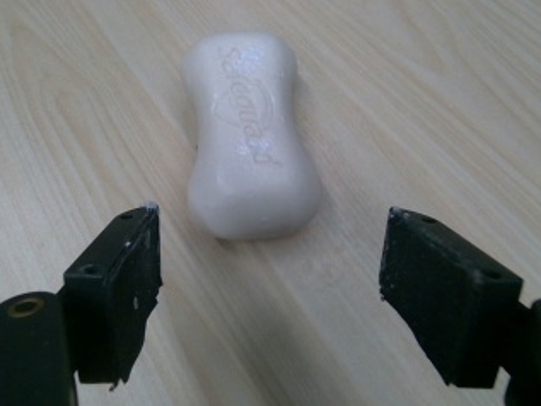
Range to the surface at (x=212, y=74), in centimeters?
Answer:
14.9 centimeters
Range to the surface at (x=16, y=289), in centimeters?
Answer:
14.0 centimeters
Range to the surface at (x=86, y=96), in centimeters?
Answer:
17.3 centimeters
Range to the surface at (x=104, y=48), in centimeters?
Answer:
18.3 centimeters
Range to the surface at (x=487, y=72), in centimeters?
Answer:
20.6 centimeters
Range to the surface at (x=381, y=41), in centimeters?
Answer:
20.5 centimeters
